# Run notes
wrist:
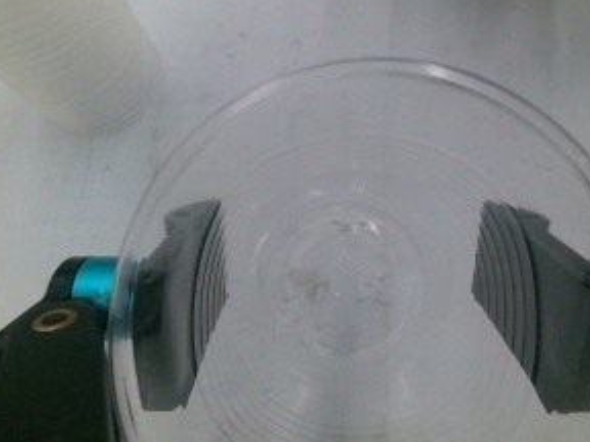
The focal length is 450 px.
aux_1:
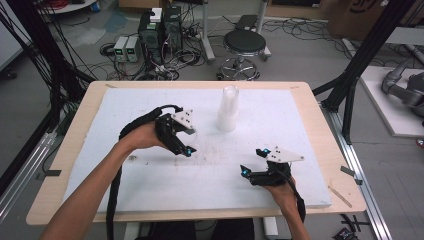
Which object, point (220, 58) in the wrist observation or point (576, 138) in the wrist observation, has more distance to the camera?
point (220, 58) in the wrist observation
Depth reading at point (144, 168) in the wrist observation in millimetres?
238
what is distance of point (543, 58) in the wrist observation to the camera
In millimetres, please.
231
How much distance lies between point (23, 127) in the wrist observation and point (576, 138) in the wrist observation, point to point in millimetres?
296
